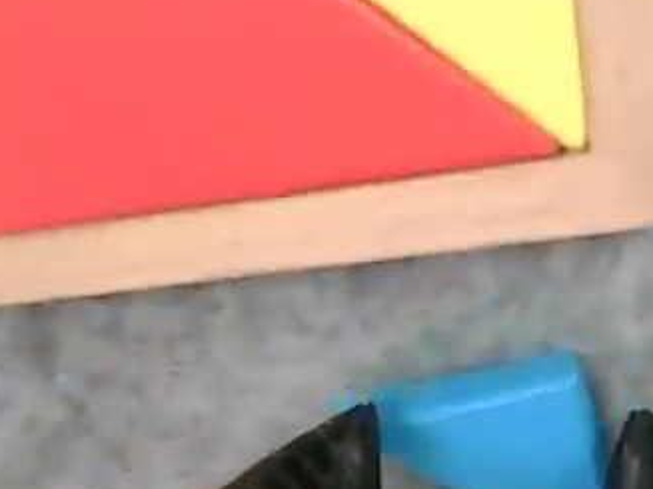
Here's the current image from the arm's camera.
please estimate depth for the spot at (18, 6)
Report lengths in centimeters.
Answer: 10.1 centimeters
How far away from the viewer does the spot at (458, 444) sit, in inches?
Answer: 4.8 inches
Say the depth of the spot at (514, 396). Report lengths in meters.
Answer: 0.117 meters
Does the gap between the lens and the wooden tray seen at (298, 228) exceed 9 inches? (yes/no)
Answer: No
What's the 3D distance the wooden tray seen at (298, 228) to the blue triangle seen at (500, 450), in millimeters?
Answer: 41 millimeters
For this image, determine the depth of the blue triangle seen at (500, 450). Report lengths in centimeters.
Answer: 12.0 centimeters
